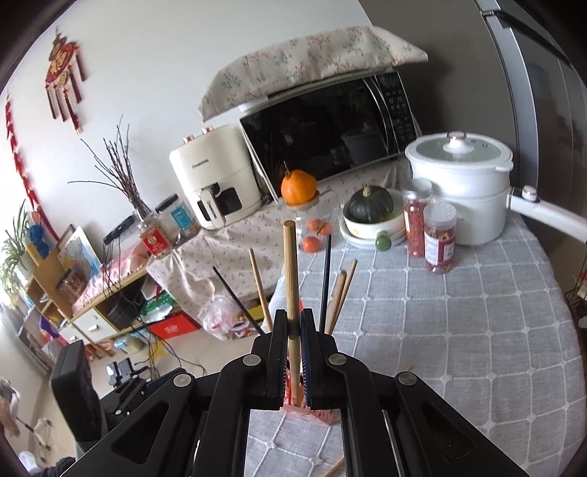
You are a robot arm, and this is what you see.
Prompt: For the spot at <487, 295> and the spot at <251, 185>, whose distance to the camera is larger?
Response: the spot at <251, 185>

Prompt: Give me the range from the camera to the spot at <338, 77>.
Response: 0.414m

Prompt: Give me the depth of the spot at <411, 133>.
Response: 0.499m

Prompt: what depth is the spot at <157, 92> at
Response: 0.583m

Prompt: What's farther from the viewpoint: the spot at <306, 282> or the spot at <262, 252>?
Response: the spot at <262, 252>

